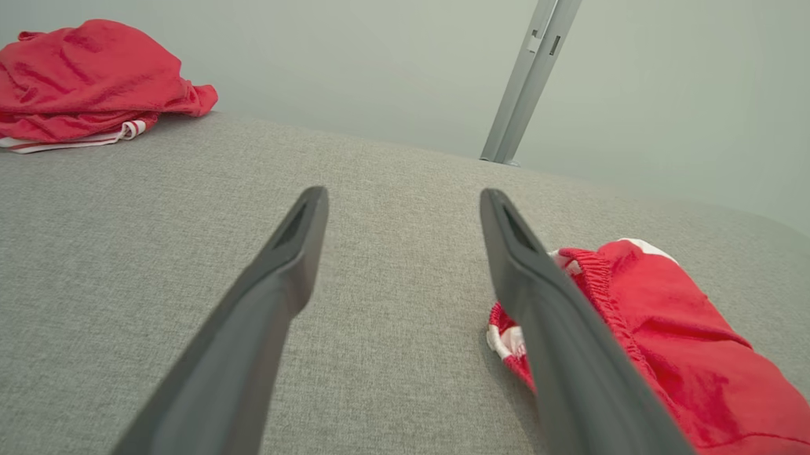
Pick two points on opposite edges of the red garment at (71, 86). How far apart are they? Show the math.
Real span ≈ 10.5 cm
Endpoints: (61, 29), (82, 146)
Span in the image = √((82 - 61)² + (146 - 29)²) = 119 px
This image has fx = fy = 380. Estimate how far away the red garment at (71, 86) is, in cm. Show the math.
Depth = focal length × real span / span in the image = 380 × 10.5 / 119 = 33.5 cm
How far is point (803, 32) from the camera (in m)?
0.677
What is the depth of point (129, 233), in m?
0.252
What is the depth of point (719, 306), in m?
0.313
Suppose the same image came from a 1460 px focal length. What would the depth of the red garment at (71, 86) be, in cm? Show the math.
Depth = focal length × real span / span in the image = 1460 × 10.5 / 119 = 128.8 cm
